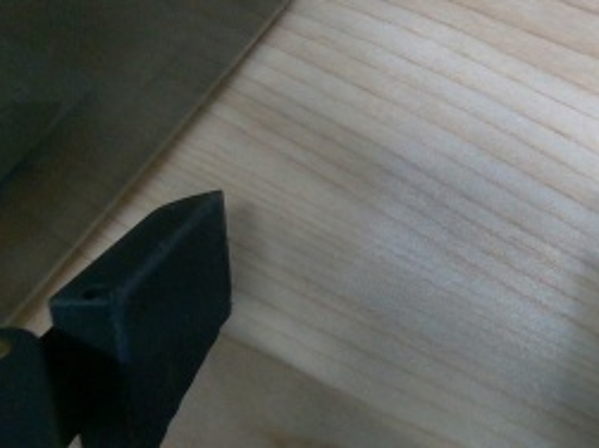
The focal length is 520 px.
Guess how far pixel x=466, y=256 is from the lens. Use mm. Just the number.
102

Pixel x=256, y=51 is how far from the camera? Use mm. Just the number.
133

Please tell me the depth of pixel x=285, y=84 as seen from the camera. Use mm. Just the number.
127

Any idea how far pixel x=161, y=272 is from pixel x=256, y=51? Use mm. Just the number.
79

Determine the distance from pixel x=239, y=53 to pixel x=285, y=84. Use mm. Just the number.
15

whats closer to the camera pixel x=182, y=44 or pixel x=189, y=210
pixel x=189, y=210

What's the z-distance of pixel x=239, y=53 from the camera? Use mm. Just the number.
132

Tell me how far into the scene pixel x=161, y=272 sits, measured from the camera. Use mm. Just the number.
72

